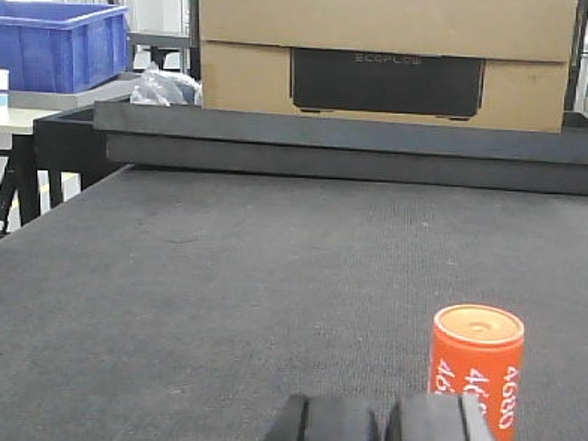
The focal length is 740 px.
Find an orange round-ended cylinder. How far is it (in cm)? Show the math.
Position in the image: (478, 340)
Edges: (431, 376), (518, 382)
Size in pixels = sqrt((518 - 431)^2 + (382 - 376)^2) = 87 px
Actual size: about 4.2 cm
Depth = focal length * actual size / size in pixels = 740 * 4.2 / 87 = 35.7 cm
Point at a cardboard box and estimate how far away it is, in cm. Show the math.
Position in the image: (421, 33)
Edges: (201, 19), (570, 42)
Size in pixels = sqrt((570 - 201)^2 + (42 - 19)^2) = 370 px
Actual size: about 45.4 cm
Depth = focal length * actual size / size in pixels = 740 * 45.4 / 370 = 90.8 cm
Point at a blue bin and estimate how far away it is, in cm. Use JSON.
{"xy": [62, 48], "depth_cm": 148.1}
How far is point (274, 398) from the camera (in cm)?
44.6
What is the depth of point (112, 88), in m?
1.630
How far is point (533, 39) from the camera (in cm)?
91.3
